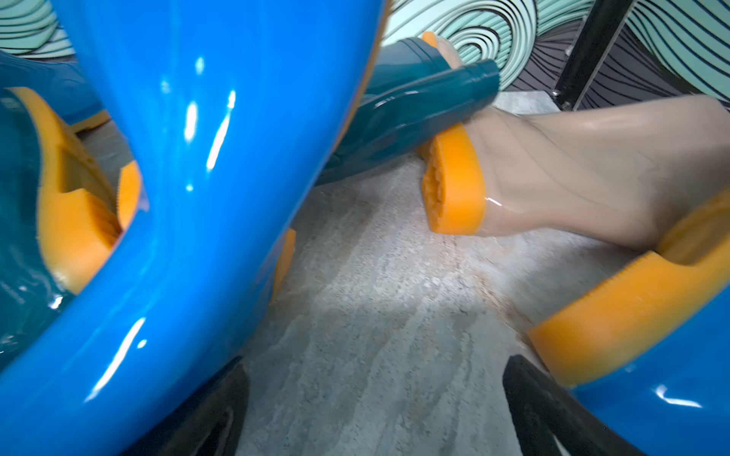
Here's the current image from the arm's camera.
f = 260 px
### I want to know how far the surface at (572, 96) is from the camera.
A) 0.117 m
B) 0.387 m
C) 0.213 m
D) 0.065 m
B

### I want to know how far the surface at (451, 157) is from the camera.
A) 0.110 m
B) 0.626 m
C) 0.197 m
D) 0.351 m
C

### I want to know how far the surface at (355, 384) is from the camera.
A) 0.332 m
B) 0.079 m
C) 0.038 m
D) 0.162 m
D

### I want to know how far the surface at (316, 346) is from the camera.
A) 0.176 m
B) 0.117 m
C) 0.078 m
A

### I want to know how far the surface at (388, 118) is from the camera.
A) 0.807 m
B) 0.384 m
C) 0.183 m
C

